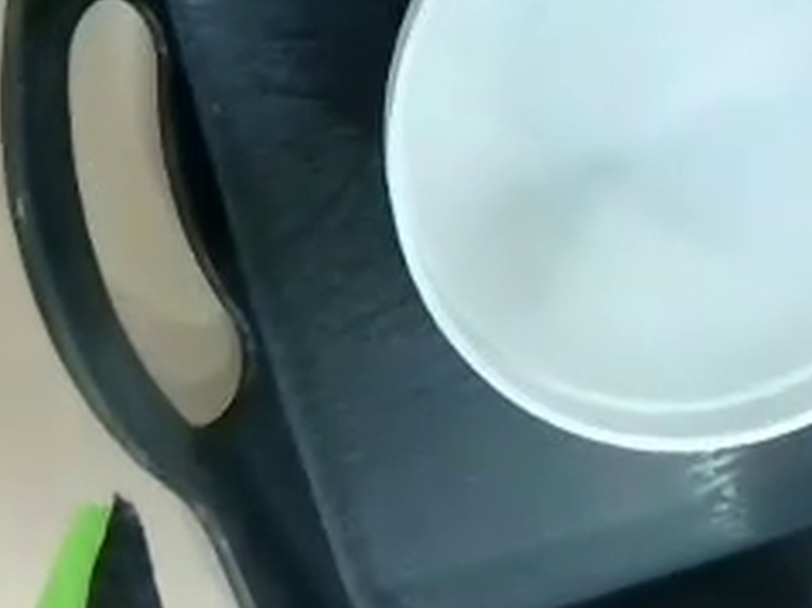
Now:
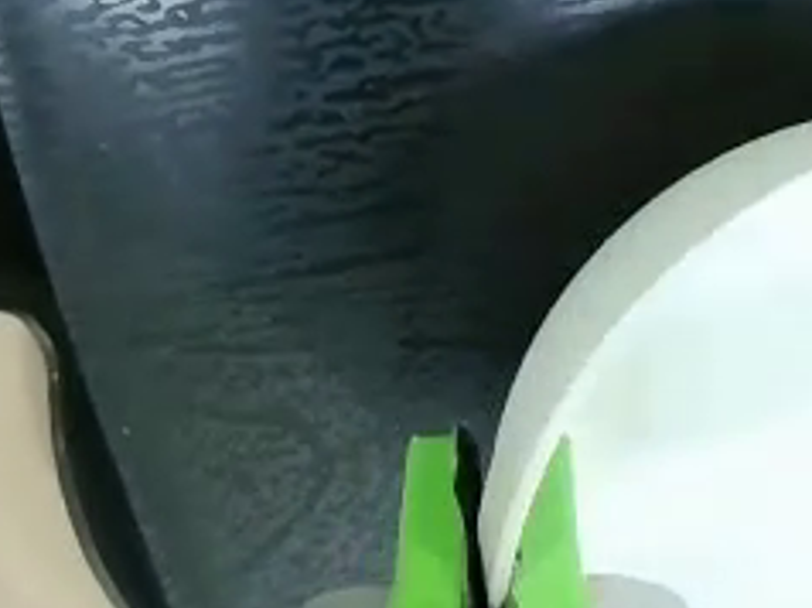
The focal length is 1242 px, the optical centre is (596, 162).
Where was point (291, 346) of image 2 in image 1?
[343, 33]
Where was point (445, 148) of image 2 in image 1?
out of view
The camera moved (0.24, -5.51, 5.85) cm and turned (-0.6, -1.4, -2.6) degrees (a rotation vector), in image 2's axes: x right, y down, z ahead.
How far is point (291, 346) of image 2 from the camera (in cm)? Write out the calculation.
Match in image 1: (343, 33)
Lens distortion: too large to triangulate
Depth by eye ≈ 17.3 cm
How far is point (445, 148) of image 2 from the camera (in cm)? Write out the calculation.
Match in image 1: out of view, so can't triangulate
Depth by eye ≈ 16.8 cm
